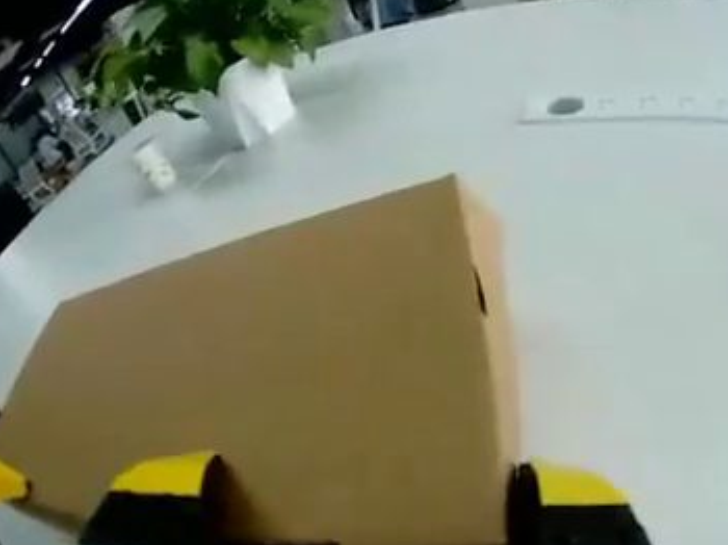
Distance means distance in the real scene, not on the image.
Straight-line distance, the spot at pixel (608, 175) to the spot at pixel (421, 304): 0.24 m.
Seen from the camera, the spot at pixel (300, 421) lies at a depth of 0.11 m.
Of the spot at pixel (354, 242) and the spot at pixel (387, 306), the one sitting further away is the spot at pixel (354, 242).
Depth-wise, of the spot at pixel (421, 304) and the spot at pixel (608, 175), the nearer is the spot at pixel (421, 304).
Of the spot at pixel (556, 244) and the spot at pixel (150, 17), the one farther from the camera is the spot at pixel (150, 17).
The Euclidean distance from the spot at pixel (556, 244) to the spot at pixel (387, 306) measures 0.18 m.
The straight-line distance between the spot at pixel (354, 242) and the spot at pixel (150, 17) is 0.48 m.
